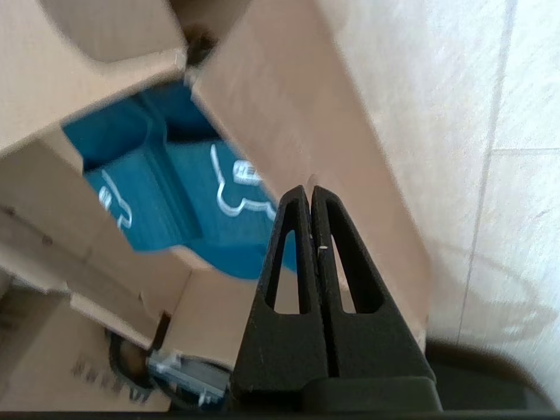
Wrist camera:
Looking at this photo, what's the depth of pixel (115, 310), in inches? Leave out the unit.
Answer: 16.9
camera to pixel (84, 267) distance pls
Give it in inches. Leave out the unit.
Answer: 16.1
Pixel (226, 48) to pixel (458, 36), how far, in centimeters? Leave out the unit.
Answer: 14.7
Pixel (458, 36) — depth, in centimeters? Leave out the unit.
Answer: 21.0
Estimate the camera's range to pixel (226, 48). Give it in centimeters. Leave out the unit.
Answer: 13.4
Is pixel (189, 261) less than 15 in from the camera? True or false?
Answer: False.
